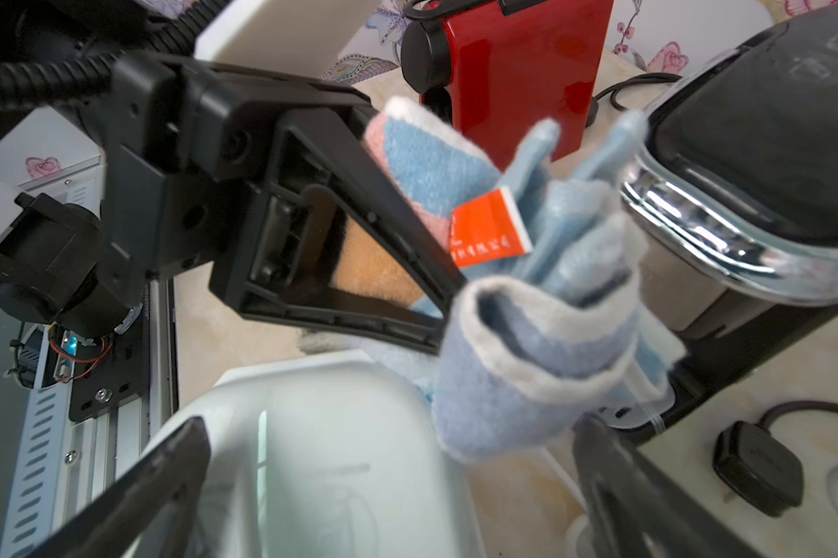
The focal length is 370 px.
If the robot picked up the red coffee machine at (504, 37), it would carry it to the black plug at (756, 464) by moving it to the right in the frame.
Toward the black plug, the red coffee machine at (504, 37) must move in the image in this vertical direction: down.
